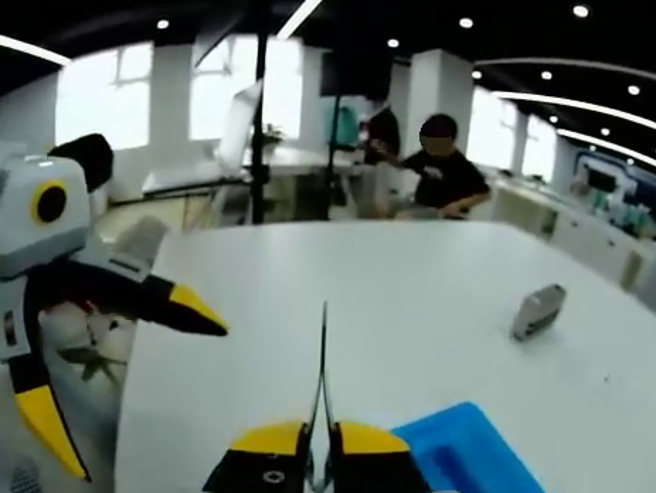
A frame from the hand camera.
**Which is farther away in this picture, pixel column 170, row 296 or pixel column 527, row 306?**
pixel column 527, row 306

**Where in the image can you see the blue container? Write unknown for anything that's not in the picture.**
column 490, row 485

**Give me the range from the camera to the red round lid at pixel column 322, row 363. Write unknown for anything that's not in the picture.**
unknown

